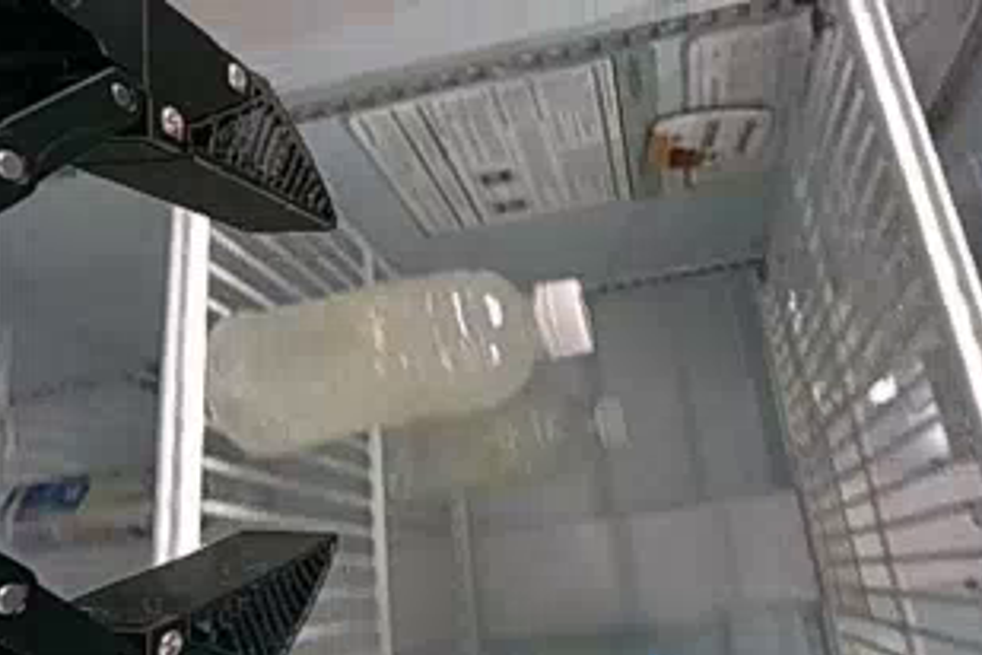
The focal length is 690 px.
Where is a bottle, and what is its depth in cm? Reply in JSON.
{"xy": [398, 354], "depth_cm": 26.9}
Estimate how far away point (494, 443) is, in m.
0.416
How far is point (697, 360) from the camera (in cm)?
59.7
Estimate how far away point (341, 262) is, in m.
0.424
